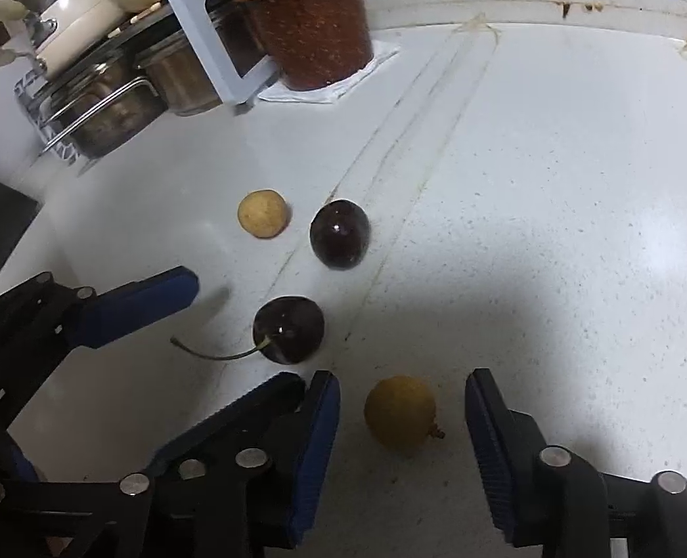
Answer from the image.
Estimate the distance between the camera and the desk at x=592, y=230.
5.8 inches or so.
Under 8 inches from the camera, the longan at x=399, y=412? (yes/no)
Yes.
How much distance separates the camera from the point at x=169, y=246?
It's about 9.8 inches away.
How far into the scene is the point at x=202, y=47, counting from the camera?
It's roughly 10.8 inches from the lens.
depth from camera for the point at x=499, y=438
I'd estimate 3.2 inches.
